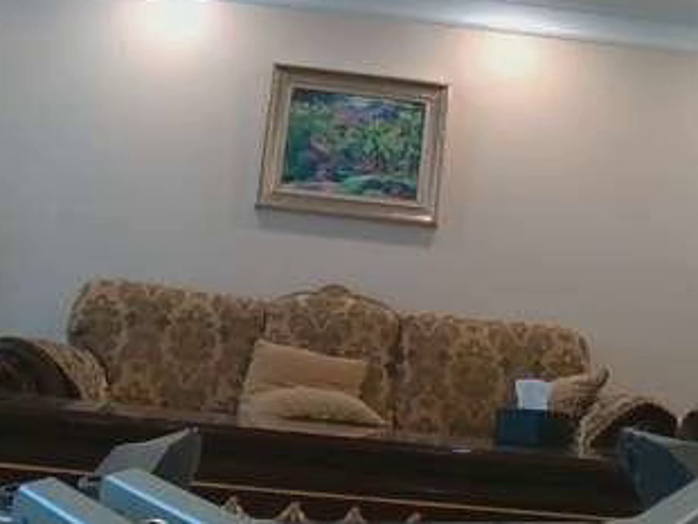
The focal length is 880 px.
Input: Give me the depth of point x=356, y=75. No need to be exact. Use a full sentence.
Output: The range from the camera to point x=356, y=75 is 156 inches.
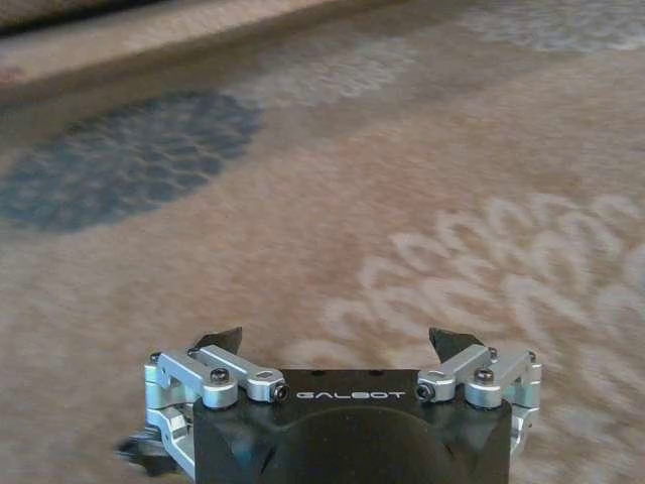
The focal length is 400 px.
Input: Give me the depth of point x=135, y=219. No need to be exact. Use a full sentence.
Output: The range from the camera to point x=135, y=219 is 17 inches.
